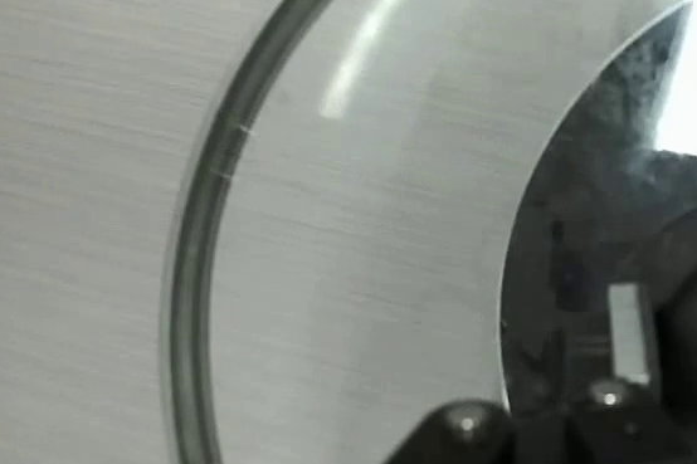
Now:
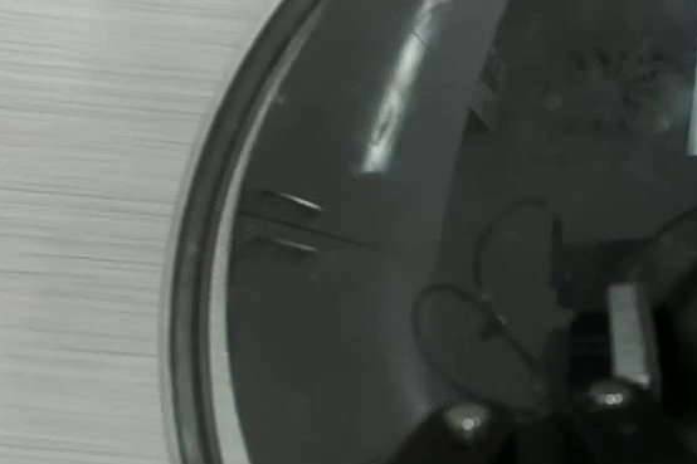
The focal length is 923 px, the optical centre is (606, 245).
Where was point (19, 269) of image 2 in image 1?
[331, 227]
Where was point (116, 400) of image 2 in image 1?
[385, 335]
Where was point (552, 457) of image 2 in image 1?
on the gripper
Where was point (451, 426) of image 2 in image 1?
on the gripper
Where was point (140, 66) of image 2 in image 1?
[438, 86]
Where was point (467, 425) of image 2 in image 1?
on the gripper
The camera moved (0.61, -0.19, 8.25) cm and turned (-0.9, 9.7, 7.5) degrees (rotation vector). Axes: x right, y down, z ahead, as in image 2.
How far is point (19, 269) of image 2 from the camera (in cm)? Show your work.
Same point in image 1: (331, 227)
Lens distortion: small
With the camera's turn undone = (331, 227) rotated by (0.9, -9.7, -7.5) degrees = (149, 260)
Disparity in x = 149 − 19 = 130 px
Pixels from centre = 149 − 606 = -457 px
Depth = (focal length × move right − pixels from centre × move ahead) ÷ disparity = (923 × 0.61 − (-457) × 8.25) ÷ 130 = (563.03 − (-3770.25)) ÷ 130 = 4333.28 ÷ 130 = 33.3 cm
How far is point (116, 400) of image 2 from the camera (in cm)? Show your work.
Same point in image 1: (385, 335)
Lens distortion: small
With the camera's turn undone = (385, 335) rotated by (0.9, -9.7, -7.5) degrees = (226, 365)
Disparity in x = 226 − 116 = 110 px
Pixels from centre = 226 − 606 = -380 px
Depth = (focal length × move right − pixels from centre × move ahead) ÷ disparity = (923 × 0.61 − (-380) × 8.25) ÷ 110 = (563.03 − (-3135)) ÷ 110 = 3698.03 ÷ 110 = 33.6 cm
